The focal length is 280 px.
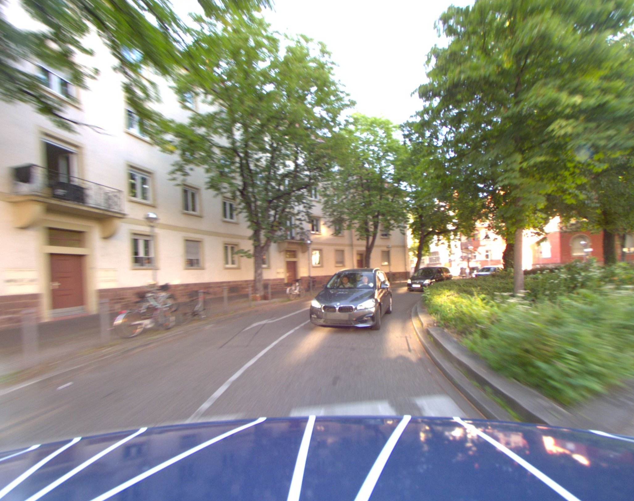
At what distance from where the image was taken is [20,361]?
528cm

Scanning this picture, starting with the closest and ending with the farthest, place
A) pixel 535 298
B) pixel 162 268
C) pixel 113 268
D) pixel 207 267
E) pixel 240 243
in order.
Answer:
pixel 535 298, pixel 113 268, pixel 162 268, pixel 207 267, pixel 240 243

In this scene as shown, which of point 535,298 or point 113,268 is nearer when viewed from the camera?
point 535,298

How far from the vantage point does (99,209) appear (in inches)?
439

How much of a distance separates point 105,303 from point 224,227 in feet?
27.3

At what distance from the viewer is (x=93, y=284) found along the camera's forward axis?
10.6 m

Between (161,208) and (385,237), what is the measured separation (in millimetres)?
23352

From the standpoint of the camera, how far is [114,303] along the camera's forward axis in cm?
1126

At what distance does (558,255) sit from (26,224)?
47879mm

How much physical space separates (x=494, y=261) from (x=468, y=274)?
2292cm

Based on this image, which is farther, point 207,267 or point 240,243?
point 240,243

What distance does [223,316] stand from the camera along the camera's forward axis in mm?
10356

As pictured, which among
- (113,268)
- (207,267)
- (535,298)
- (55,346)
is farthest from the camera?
(207,267)

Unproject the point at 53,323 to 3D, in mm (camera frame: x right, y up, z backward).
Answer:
(-8913, -2465, -9149)

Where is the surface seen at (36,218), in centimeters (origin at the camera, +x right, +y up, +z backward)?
(-855, 94, -852)

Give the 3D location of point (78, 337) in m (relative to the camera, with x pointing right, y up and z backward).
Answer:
(-6.47, -2.36, -7.31)

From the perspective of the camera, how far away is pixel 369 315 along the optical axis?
272 inches

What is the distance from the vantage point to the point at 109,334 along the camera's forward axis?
770 centimetres

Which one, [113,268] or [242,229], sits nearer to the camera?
[113,268]

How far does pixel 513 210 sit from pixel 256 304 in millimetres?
11113

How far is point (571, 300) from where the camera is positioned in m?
7.35

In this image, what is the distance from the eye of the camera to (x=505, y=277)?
11951mm

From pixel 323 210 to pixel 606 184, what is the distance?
18680 mm
